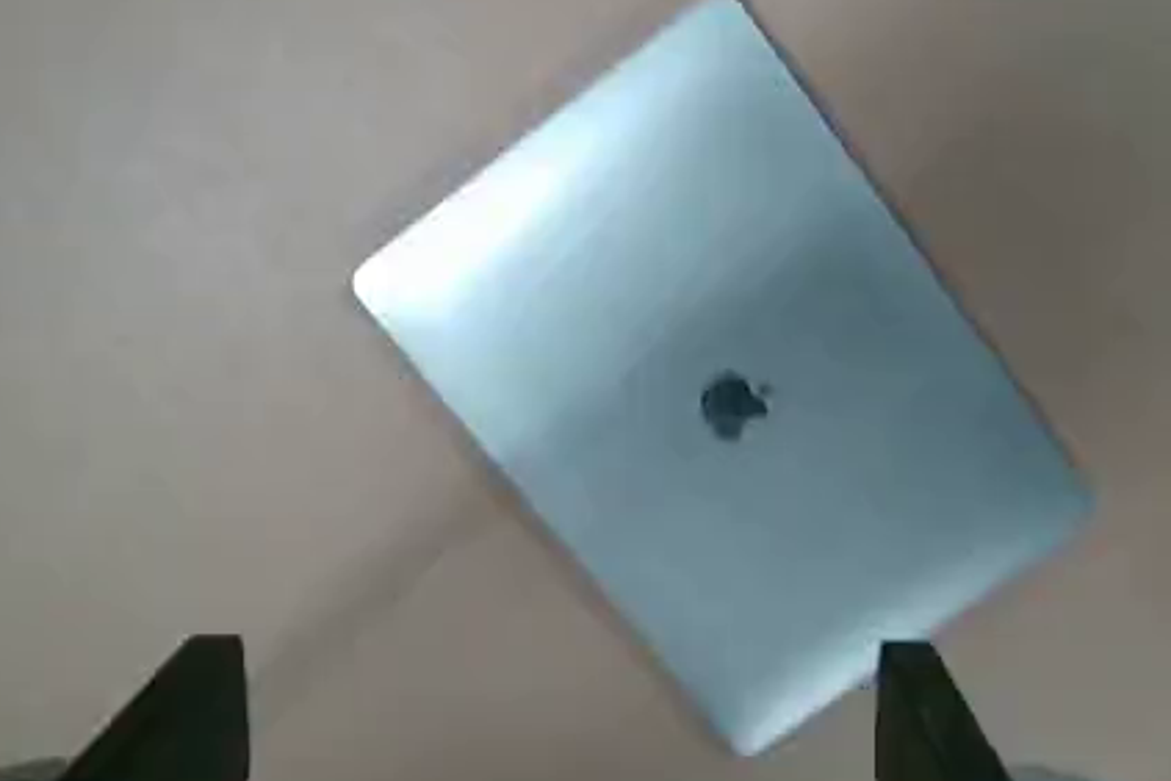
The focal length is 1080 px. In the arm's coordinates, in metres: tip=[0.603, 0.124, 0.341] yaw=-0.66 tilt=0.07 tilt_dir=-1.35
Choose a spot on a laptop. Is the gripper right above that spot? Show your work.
Laptop: at (723, 378)
Going straight down, the gripper lands at: (581, 292)
Offset right in the picture ≈ 0.066 m
Offset up in the picture ≈ -0.041 m
Picture right, in the arm's axes = (cos(yaw), sin(yaw)) = (cos(-0.66), sin(-0.66)) = (0.790, -0.613)
Picture up, in the arm's axes = (-sin(yaw), cos(yaw)) = (0.613, 0.790)
Move = offset right × picture right + offset up × picture up = 0.066 × (0.790, -0.613) + (-0.041) × (0.613, 0.790) = (0.027, -0.073) m
New position = tip + move = (0.603, 0.124) + (0.027, -0.073) = (0.630, 0.051) m
Distance to move = √(0.027² + (-0.073)²) = 0.078 m
Lined up (within 0.02 m)? 0.078 ≥ 0.02, so no
